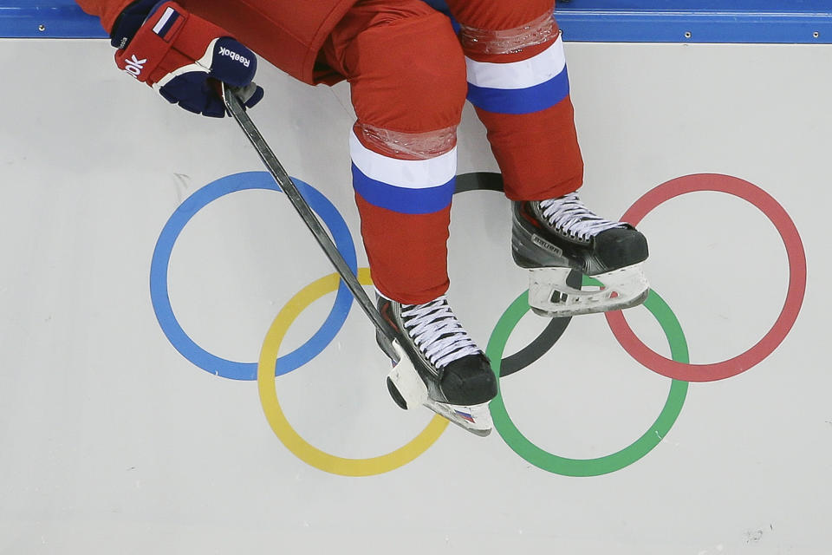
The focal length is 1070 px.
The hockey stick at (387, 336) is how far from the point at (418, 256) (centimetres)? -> Straight line: 22.6 cm.
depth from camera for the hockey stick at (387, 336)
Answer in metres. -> 2.245 m.
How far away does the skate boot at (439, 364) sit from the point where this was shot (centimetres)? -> Depth: 214.9 cm.
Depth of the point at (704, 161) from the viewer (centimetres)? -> About 246.1 cm from the camera.
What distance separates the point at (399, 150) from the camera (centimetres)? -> Estimated at 205.0 cm.
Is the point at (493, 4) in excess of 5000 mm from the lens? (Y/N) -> N
